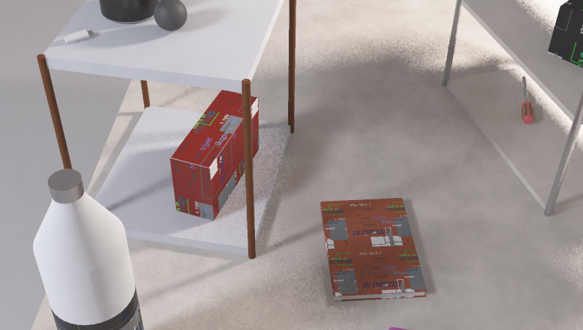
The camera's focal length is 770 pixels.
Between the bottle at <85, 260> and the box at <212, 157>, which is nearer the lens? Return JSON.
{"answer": "bottle"}
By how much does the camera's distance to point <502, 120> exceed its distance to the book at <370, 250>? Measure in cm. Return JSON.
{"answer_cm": 22.3}
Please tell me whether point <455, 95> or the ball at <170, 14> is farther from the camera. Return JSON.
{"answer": "point <455, 95>"}
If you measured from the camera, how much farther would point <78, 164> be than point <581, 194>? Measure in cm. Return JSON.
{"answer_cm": 145.1}
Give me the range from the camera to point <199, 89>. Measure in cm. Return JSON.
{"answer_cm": 133.2}
